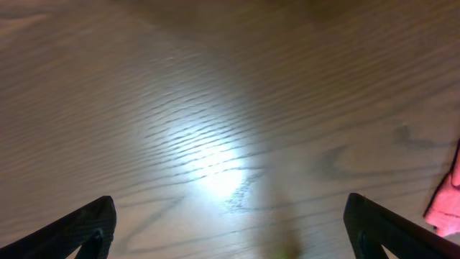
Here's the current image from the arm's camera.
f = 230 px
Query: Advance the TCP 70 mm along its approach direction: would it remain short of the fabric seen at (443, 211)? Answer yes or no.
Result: yes
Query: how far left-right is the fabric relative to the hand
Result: 224 mm right
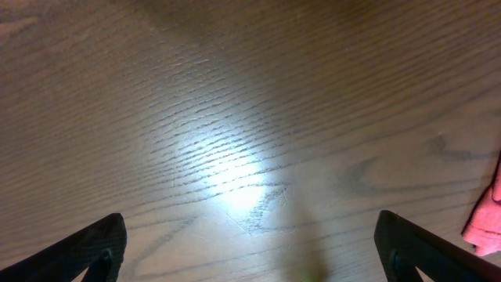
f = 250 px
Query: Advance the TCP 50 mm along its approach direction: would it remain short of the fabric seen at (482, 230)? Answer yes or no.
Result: yes
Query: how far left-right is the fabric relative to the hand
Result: 223 mm right
